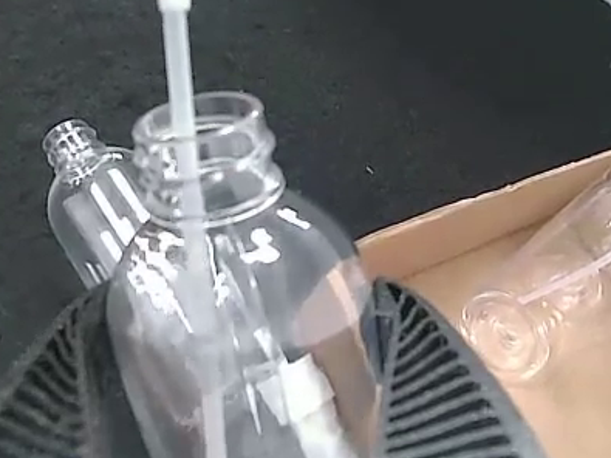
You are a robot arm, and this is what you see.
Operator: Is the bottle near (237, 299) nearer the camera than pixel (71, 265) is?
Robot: Yep
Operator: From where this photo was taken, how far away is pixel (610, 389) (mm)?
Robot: Approximately 276 mm
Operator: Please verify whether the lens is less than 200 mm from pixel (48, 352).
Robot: Yep
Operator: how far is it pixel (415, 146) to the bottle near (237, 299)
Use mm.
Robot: Approximately 210 mm
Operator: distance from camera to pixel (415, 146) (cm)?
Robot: Approximately 31.5 cm
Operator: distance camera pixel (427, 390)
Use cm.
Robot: Approximately 10.7 cm
